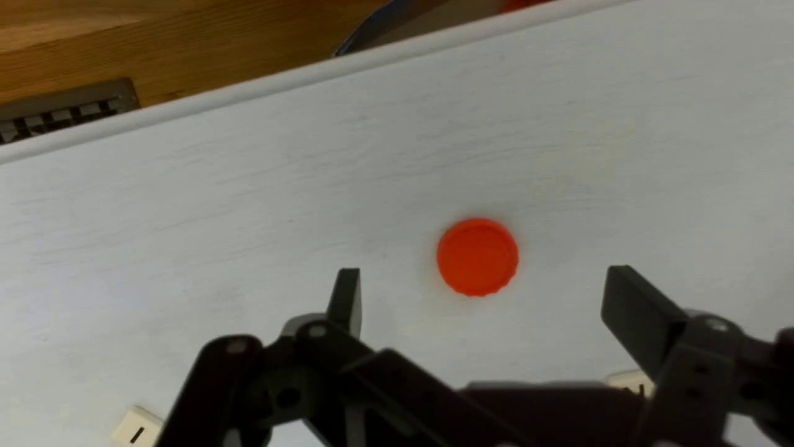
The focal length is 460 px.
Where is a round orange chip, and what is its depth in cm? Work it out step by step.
Pixel: (478, 257)
Endpoints: (436, 257), (518, 257)
Size in pixels = 518 - 436 = 82 px
Real size ≈ 3.3 cm
Distance = focal length × real size / size in pixels = 460 × 3.3 / 82 = 18.5 cm
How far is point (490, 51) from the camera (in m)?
0.16
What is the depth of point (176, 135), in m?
0.17
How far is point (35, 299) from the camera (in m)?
0.20
